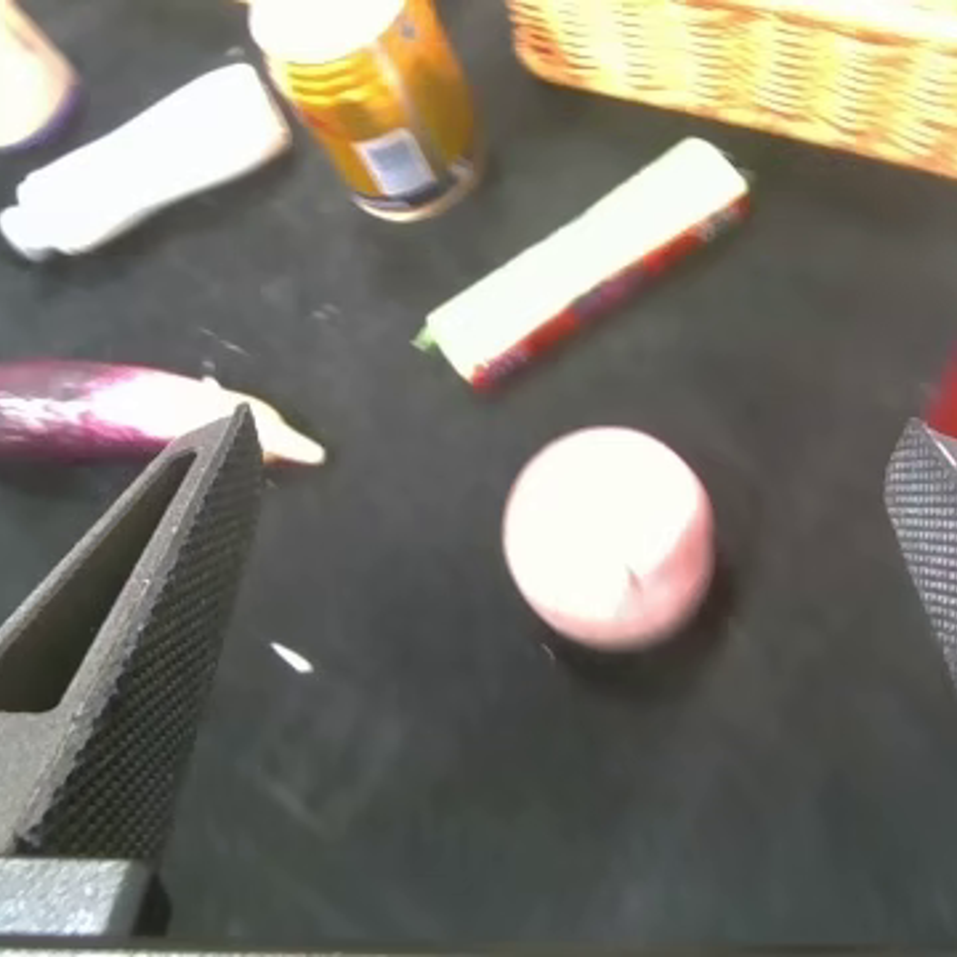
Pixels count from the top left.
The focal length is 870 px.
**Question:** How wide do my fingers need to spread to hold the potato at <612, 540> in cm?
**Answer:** About 6.8 centimeters

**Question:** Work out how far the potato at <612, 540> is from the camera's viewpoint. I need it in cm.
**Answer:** About 26.6 centimeters

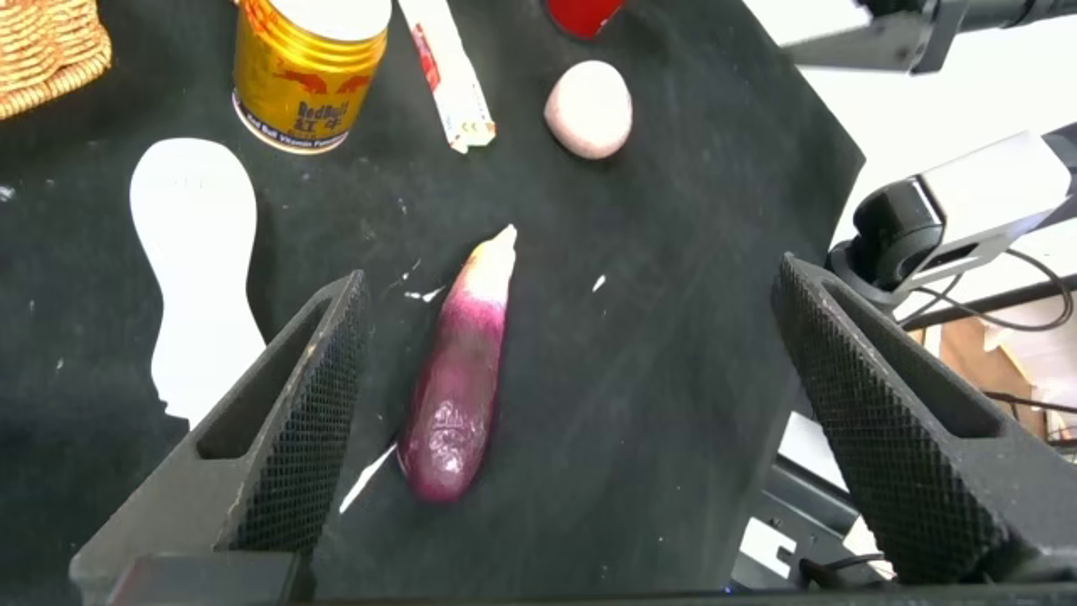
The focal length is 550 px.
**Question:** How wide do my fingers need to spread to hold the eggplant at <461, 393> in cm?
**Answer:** About 3.4 centimeters

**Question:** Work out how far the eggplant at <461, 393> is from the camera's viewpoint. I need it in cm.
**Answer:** About 25.9 centimeters

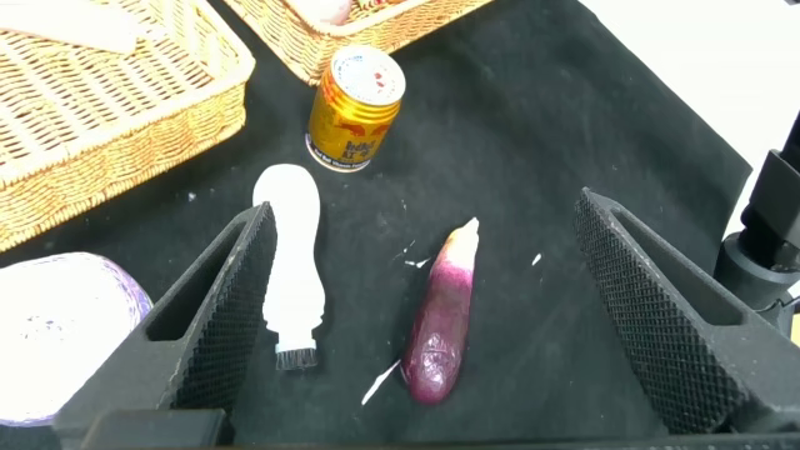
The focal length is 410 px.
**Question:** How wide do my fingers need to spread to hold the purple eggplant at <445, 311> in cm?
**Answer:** About 3.6 centimeters

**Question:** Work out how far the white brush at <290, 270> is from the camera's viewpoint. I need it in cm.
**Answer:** About 27.9 centimeters

